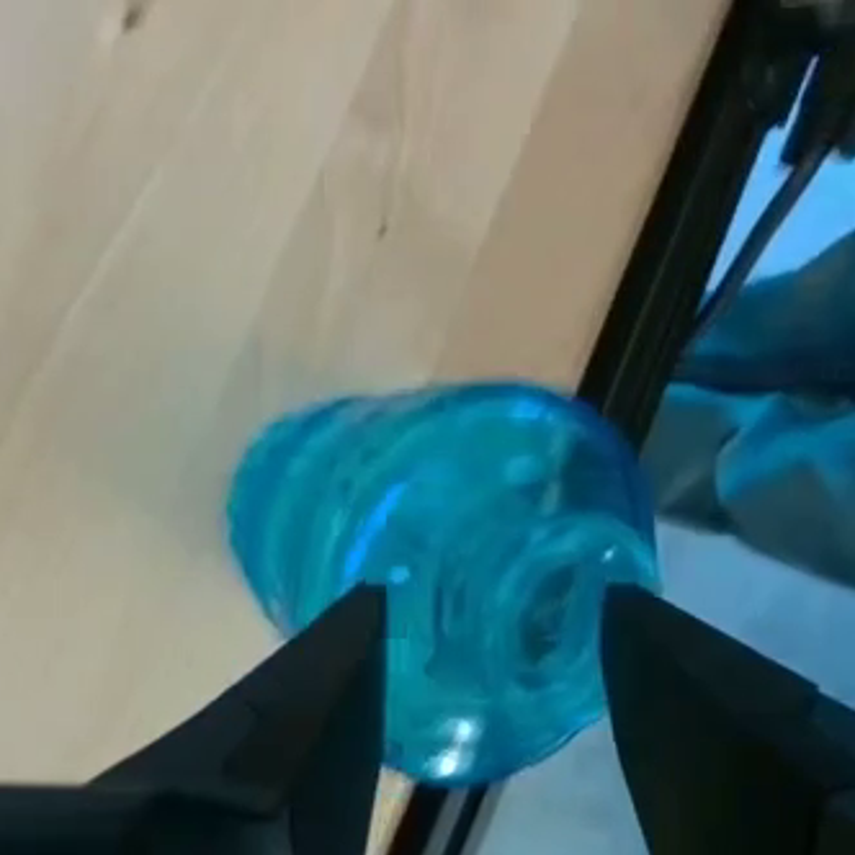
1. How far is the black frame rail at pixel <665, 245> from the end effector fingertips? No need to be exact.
0.17 m, roughly.
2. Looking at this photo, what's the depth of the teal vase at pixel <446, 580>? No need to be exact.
Depth: 0.12 m.
